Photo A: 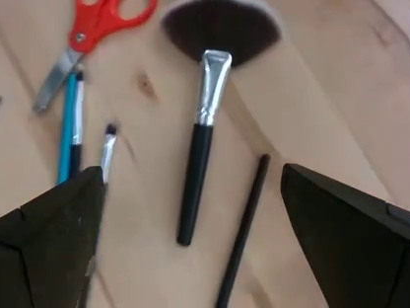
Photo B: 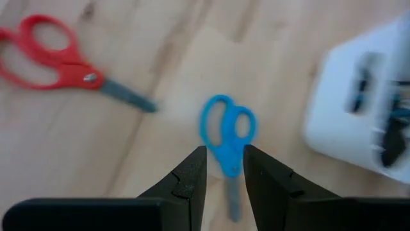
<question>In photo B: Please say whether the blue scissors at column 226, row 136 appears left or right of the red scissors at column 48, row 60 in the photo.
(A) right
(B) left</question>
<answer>(A) right</answer>
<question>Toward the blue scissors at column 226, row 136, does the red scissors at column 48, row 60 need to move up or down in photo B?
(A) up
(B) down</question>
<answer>(B) down</answer>
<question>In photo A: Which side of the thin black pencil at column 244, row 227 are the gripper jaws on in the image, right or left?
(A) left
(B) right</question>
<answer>(A) left</answer>
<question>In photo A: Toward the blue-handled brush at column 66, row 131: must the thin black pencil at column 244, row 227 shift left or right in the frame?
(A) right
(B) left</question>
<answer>(B) left</answer>
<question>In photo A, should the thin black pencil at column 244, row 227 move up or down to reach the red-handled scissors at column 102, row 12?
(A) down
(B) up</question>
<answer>(B) up</answer>
